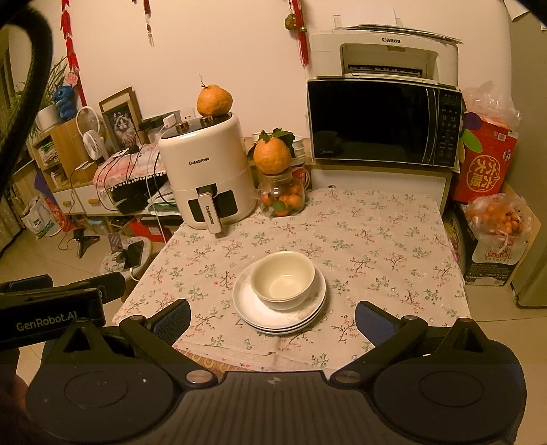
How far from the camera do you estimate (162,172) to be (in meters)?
0.94

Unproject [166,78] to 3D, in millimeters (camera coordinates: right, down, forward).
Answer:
(-517, -772, 941)

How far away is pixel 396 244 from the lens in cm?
57.1

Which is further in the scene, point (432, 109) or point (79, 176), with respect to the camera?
point (79, 176)

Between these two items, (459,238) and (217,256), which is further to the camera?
(459,238)

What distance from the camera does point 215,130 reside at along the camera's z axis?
564mm

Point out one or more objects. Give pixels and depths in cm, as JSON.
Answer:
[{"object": "counter", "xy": [376, 233], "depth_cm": 61.2}]

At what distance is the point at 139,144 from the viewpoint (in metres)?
1.16

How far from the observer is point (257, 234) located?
2.180 ft

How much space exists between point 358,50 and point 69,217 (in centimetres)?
206.8

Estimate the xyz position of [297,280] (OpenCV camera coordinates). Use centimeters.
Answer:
(4.2, 7.6, 48.5)

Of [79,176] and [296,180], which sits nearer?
[296,180]

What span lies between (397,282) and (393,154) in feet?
1.25

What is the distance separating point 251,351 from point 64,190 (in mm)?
1637

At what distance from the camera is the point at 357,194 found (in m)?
0.76

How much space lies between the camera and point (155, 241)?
125.3 cm

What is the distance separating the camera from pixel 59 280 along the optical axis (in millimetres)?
1132

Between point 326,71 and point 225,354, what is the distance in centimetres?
69.0
